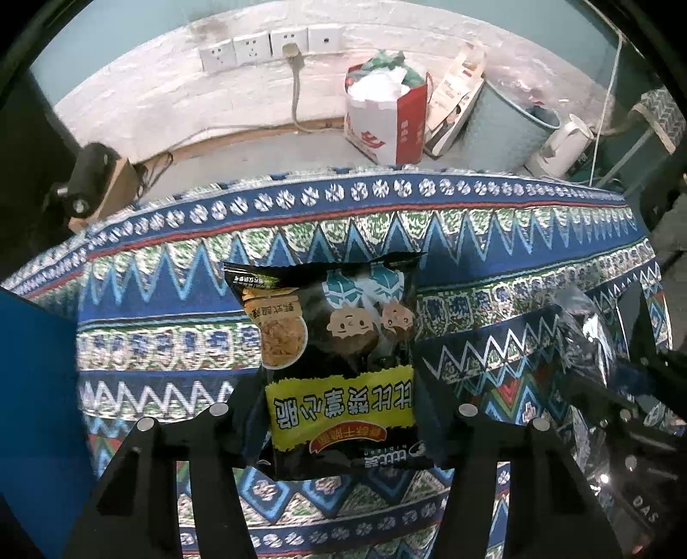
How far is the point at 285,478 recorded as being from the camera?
0.086 m

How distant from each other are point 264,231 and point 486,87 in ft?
2.154

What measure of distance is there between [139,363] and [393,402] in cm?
14.1

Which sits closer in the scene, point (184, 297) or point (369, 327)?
point (369, 327)

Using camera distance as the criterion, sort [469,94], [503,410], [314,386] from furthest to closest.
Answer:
[469,94] > [503,410] > [314,386]

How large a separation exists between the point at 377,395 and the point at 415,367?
0.064 ft

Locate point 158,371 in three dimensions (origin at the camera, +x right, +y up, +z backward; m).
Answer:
(-0.106, -0.047, -0.120)

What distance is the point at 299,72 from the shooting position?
48.4cm

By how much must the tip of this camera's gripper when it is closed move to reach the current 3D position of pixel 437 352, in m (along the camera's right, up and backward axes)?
(0.057, -0.002, -0.015)

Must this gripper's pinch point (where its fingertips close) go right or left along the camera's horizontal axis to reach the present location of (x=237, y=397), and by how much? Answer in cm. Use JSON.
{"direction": "left", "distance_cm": 3.7}

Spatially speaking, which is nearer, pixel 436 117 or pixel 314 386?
pixel 314 386

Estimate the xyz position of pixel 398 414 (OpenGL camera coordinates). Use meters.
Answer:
(0.023, -0.049, -0.095)

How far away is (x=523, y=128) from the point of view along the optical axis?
0.423 m

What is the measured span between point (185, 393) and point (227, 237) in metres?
0.093

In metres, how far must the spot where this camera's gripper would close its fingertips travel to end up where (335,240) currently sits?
0.066

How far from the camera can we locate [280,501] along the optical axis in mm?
111

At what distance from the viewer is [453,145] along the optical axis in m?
0.632

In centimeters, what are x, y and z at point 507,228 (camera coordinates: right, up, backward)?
(11.9, 4.4, -15.9)

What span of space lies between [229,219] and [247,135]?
26.96 inches

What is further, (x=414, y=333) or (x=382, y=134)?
(x=382, y=134)

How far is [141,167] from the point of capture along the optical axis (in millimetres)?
608

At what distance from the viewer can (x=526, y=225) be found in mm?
160

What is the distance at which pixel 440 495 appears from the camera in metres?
0.120

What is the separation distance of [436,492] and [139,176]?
3.268ft

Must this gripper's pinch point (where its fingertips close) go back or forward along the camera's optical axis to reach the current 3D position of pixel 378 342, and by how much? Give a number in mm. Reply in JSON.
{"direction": "back", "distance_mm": 30}

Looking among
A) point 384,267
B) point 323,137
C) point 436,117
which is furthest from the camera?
point 323,137

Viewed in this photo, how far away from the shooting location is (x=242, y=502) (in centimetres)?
10.6
